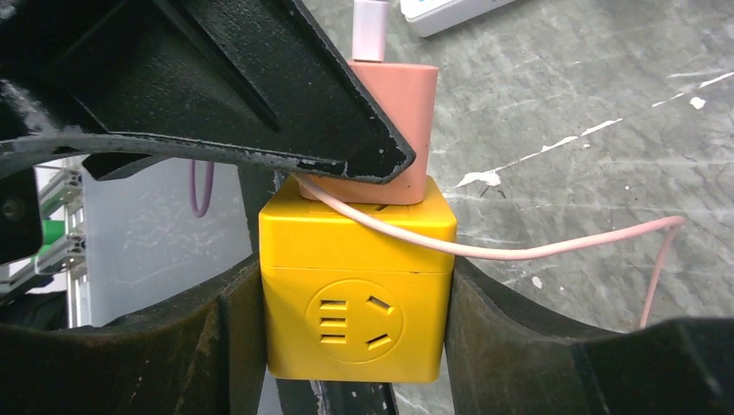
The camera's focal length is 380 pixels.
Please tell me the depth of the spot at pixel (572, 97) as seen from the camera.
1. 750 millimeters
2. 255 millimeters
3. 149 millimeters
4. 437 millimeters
2.
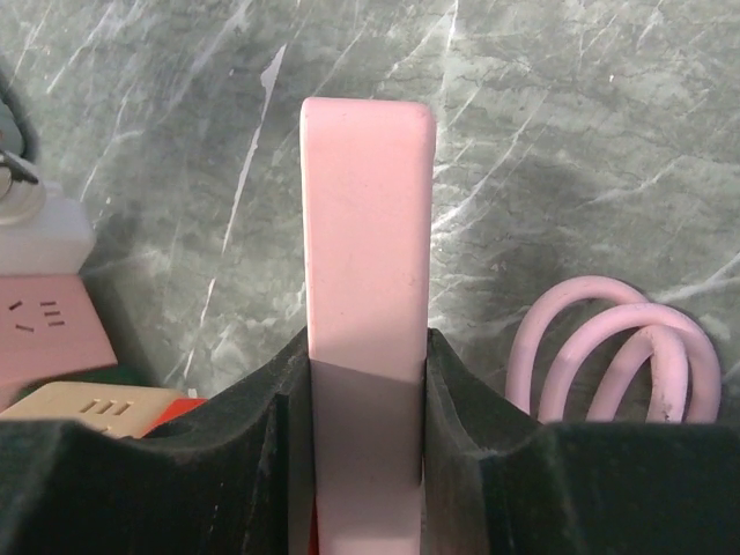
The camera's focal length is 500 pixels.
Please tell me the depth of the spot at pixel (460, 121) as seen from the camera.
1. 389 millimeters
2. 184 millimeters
2.
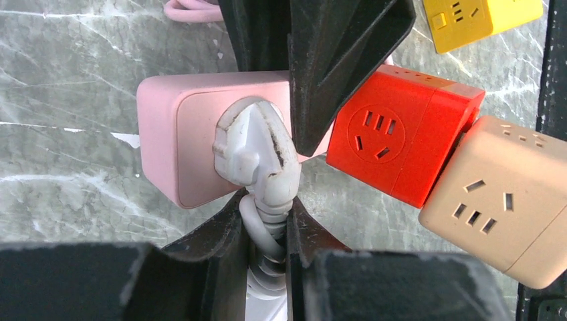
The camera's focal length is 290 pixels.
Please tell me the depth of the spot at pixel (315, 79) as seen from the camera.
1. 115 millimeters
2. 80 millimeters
1.
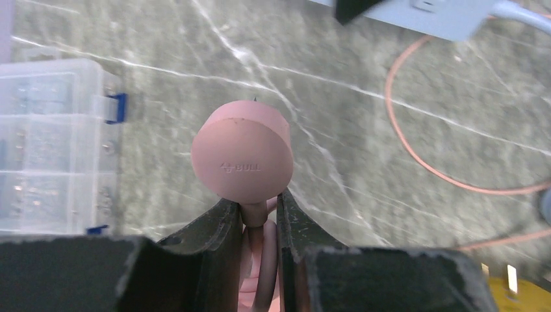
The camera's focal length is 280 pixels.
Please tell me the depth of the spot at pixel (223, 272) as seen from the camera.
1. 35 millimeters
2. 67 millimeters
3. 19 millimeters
2.
